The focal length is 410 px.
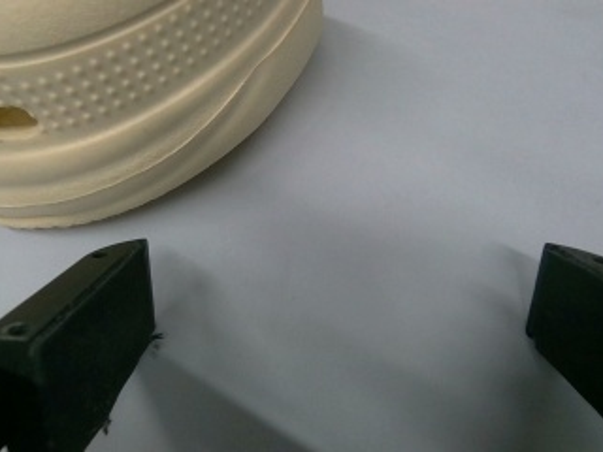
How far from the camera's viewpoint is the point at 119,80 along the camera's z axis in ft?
0.263

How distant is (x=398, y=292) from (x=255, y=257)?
0.130 ft

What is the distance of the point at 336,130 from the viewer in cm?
13.1

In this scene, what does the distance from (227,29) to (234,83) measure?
0.012 meters

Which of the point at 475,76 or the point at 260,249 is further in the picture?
the point at 475,76

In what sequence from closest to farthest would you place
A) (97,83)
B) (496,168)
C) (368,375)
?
1. (97,83)
2. (368,375)
3. (496,168)

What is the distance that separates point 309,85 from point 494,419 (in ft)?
0.364

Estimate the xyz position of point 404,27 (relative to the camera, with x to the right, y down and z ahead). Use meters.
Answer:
(0.038, -0.074, 0.151)

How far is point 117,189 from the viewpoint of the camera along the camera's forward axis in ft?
0.313

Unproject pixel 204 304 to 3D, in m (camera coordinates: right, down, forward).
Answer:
(-0.025, 0.020, 0.106)

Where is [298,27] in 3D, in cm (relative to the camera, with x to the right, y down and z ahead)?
(-0.1, -5.1, 10.4)

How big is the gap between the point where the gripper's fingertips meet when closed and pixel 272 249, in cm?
1.6

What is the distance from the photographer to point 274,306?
106 millimetres

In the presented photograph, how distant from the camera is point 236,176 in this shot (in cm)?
12.4

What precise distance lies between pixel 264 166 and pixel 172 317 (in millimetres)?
51

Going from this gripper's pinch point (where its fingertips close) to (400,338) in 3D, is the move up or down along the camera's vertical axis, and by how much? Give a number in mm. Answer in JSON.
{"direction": "down", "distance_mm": 22}

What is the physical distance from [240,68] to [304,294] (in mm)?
58

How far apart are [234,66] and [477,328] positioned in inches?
3.43

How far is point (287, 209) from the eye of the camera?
118mm

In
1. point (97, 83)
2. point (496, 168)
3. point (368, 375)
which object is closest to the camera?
point (97, 83)

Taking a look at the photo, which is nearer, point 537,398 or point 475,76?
point 537,398

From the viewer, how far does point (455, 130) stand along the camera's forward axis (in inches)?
5.15

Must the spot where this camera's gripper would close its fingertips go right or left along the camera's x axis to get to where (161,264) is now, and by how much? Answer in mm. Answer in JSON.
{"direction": "left", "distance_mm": 46}

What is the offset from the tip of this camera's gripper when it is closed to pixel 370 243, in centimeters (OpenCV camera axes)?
(1.1, -0.1, 0.2)

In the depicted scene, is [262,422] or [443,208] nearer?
[262,422]

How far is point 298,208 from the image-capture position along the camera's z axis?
0.119 metres

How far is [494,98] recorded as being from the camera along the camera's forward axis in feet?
0.448
